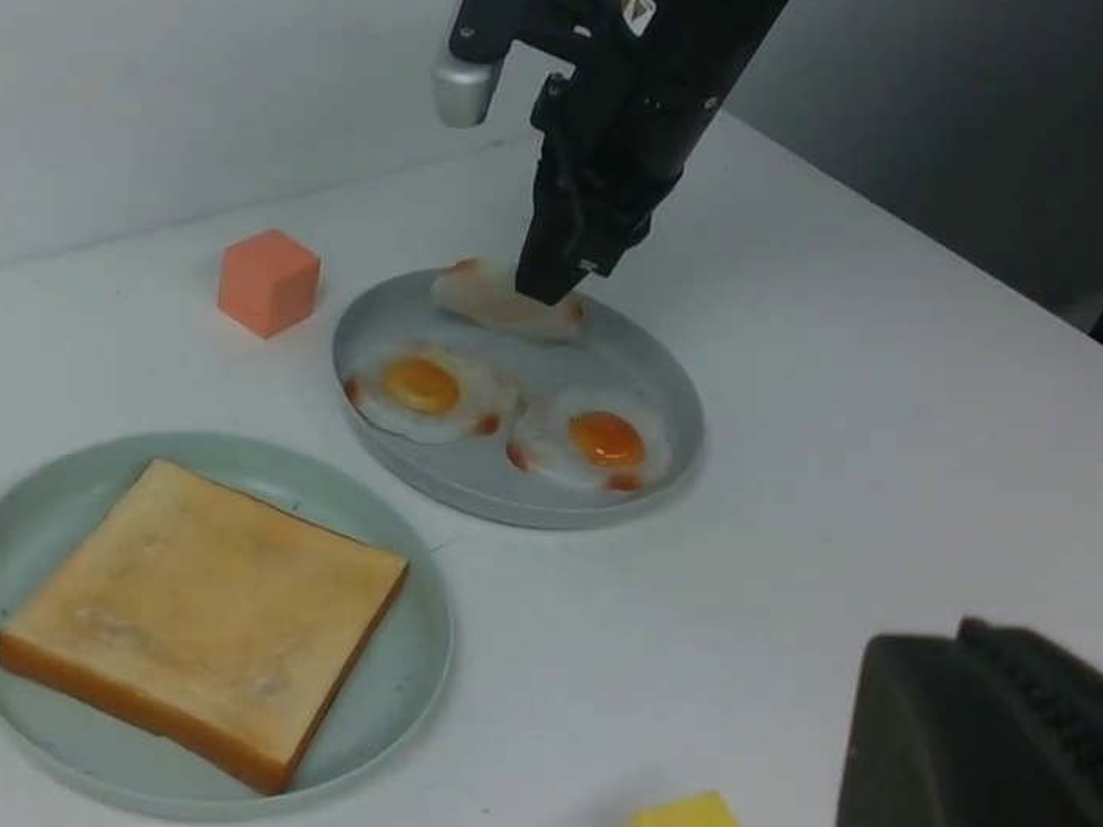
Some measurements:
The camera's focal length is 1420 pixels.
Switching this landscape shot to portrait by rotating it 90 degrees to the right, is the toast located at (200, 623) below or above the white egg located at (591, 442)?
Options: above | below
above
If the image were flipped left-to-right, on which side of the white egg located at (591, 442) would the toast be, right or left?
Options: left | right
right
